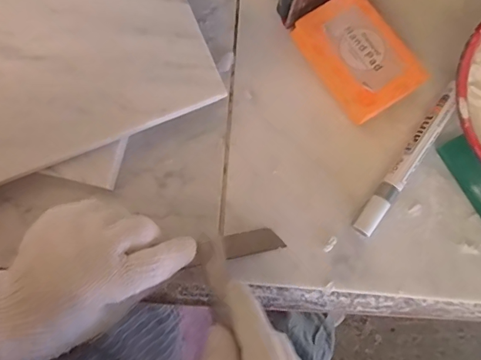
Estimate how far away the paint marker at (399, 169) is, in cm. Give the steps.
Edge pixels: (454, 92), (358, 233)
Real size parallel to the image plane ≈ 13.2 cm
Apparent size = √((454 - 358)² + (233 - 92)²) = 171 px
Focal length ≈ 440 px
Distance = focal length × real size / apparent size = 440 × 13.2 / 171 = 34.0 cm
